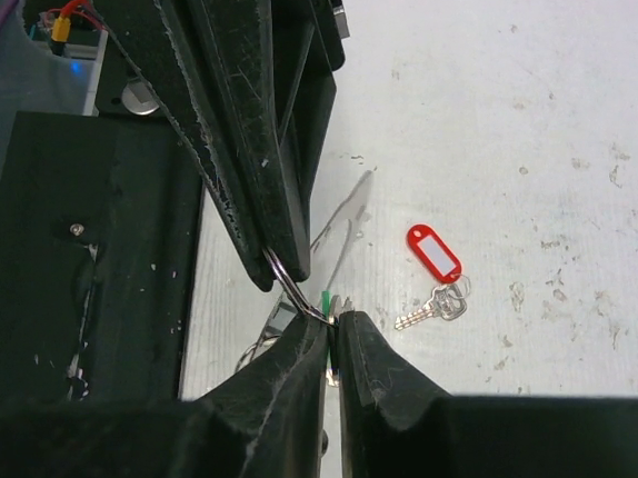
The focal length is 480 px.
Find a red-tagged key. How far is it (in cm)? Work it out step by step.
Pixel: (428, 246)
Opposite edges: (412, 228), (456, 279)
Size in pixels = √((456 - 412)² + (279 - 228)²) = 67 px
Actual size ≈ 4.8 cm
Distance = focal length × actual size / size in pixels = 480 × 4.8 / 67 = 34.4 cm
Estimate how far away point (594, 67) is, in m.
0.413
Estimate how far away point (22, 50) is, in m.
0.361
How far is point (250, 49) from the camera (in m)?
0.112
